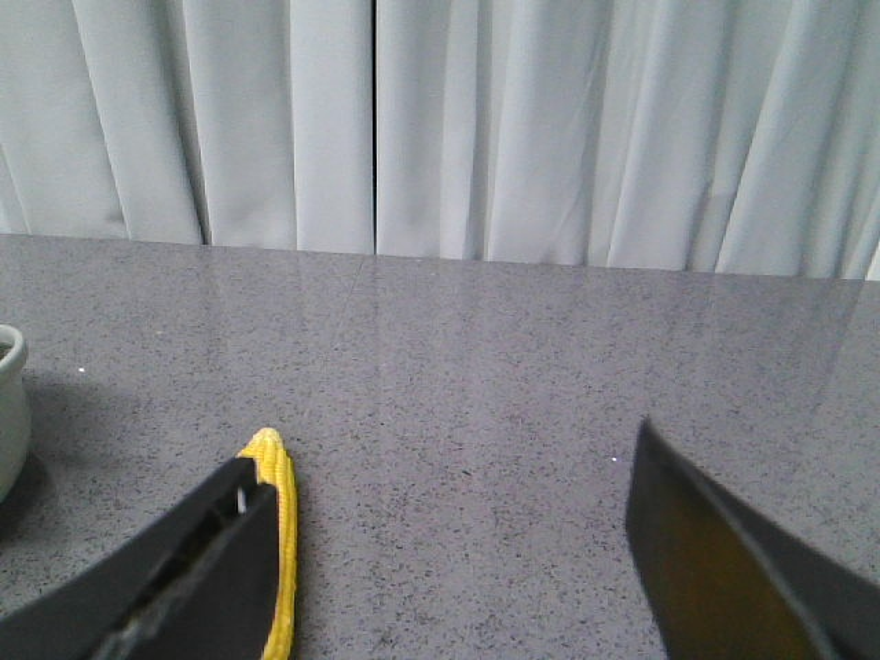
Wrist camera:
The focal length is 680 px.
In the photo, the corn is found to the left of the gripper.
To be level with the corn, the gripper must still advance 25 centimeters.
